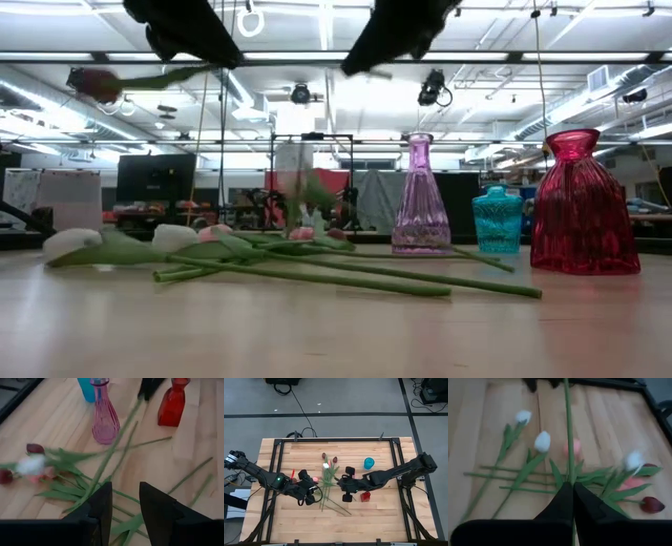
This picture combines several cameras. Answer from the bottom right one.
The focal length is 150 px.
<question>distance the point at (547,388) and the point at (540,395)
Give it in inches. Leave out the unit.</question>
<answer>1.7</answer>
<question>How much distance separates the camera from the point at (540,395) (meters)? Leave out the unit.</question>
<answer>0.420</answer>
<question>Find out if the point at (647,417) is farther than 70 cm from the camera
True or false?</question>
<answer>false</answer>
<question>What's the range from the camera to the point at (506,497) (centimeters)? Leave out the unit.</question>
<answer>26.7</answer>
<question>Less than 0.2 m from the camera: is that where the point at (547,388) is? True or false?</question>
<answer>false</answer>
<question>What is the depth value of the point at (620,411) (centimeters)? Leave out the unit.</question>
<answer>47.2</answer>
